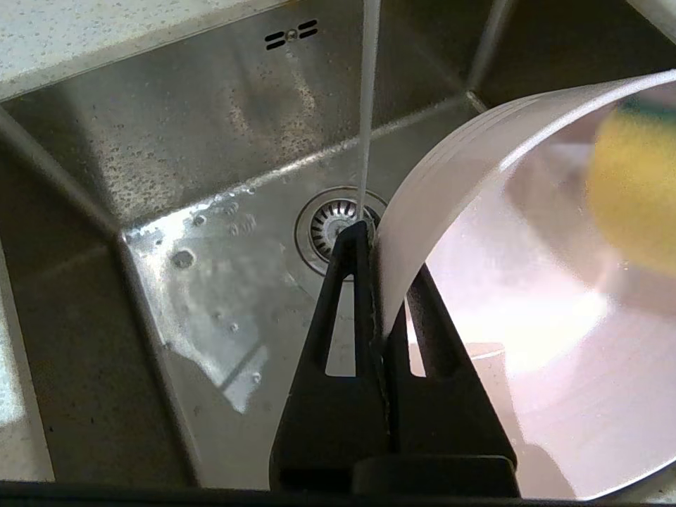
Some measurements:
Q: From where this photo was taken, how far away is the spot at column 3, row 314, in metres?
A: Roughly 0.247 metres.
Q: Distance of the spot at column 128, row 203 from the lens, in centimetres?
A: Around 47.1 centimetres.
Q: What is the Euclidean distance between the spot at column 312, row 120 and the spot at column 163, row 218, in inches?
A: My estimate is 7.9 inches.
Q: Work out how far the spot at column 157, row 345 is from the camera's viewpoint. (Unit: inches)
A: Depth: 17.9 inches.
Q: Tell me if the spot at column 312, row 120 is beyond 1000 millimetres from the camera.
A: Nope
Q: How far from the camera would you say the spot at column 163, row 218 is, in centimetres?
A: Close to 51.0 centimetres.
